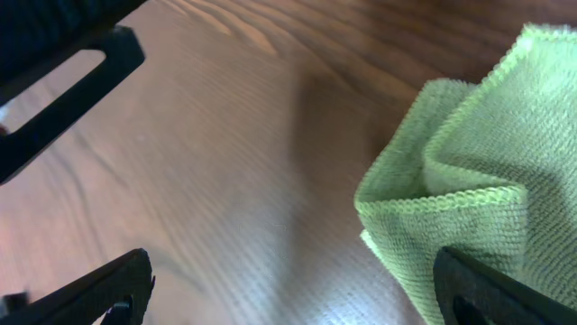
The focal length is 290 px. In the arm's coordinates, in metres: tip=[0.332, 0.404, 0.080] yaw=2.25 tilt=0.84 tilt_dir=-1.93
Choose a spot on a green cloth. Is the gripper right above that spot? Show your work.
Green cloth: pixel (488, 125)
Going straight down, the gripper lands at: (360, 257)
Error right in the picture ≈ 0.065 m
Error up in the picture ≈ 0.049 m
Picture right, in the arm's axes = (cos(yaw), sin(yaw)) = (cos(2.25), sin(2.25)) = (-0.628, 0.778)
Picture up, in the arm's axes = (-sin(yaw), cos(yaw)) = (-0.778, -0.628)
Move = error right * picture right + error up * picture up = 0.065 * (-0.628, 0.778) + 0.049 * (-0.778, -0.628) = (-0.079, 0.020) m
Target = tip + move = (0.332, 0.404) + (-0.079, 0.020) = (0.253, 0.424) m
Length of the move = sqrt((-0.079)^2 + 0.020^2) = 0.081 m
Lined up (within 0.02 m)? 0.081 >= 0.02, so no
